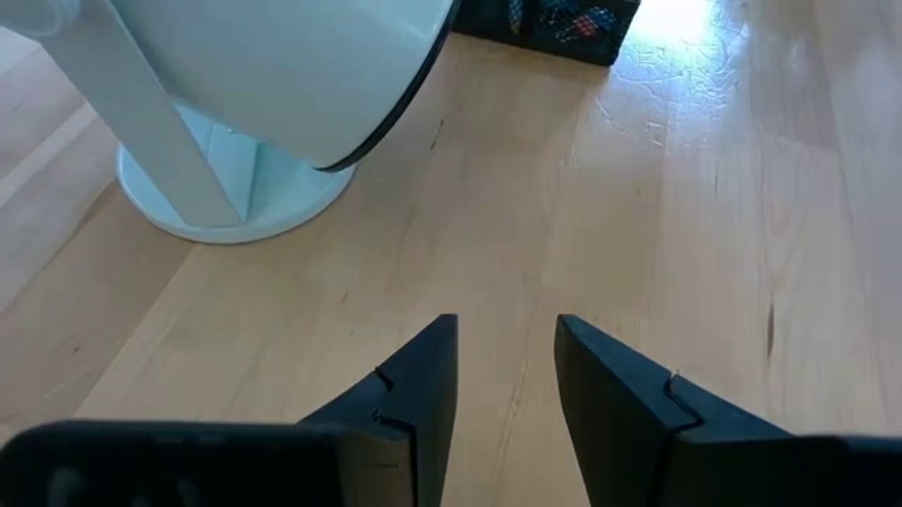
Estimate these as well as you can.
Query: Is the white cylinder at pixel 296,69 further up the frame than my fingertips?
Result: Yes.
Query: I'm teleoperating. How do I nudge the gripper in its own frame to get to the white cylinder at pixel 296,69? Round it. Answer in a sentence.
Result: The end effector reaches the white cylinder at pixel 296,69 with its fingertips after moving 0.05 m left, 0.06 m up and 0.04 m forward.
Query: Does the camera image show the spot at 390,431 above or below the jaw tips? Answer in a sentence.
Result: The spot at 390,431 appears below the jaw tips in the camera image.
